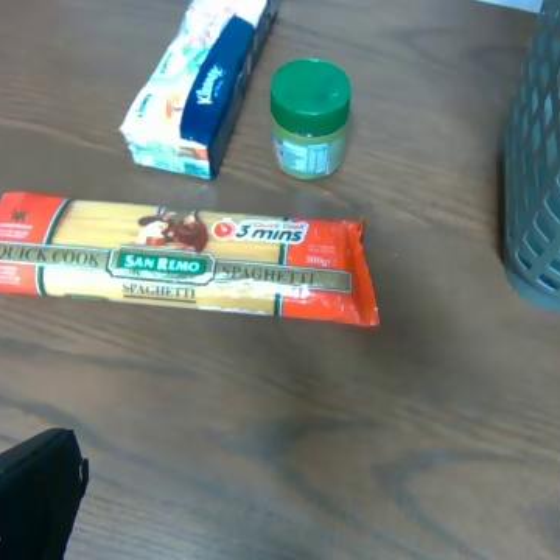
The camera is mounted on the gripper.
What's the offset between my fingertips and the green-lidded jar at (311,86), per axis of my own frame (centimetres)? Format: JSON Positive means right and up and forward.

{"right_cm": -1.1, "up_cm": 3.4, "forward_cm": 35.8}

Which way should the end effector shift to line up with the packet at (52,246), left or right? Format: JSON

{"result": "left"}

how far till the fingertips are even with the packet at (52,246)
Give it in centimetres. Format: JSON

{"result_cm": 28.3}

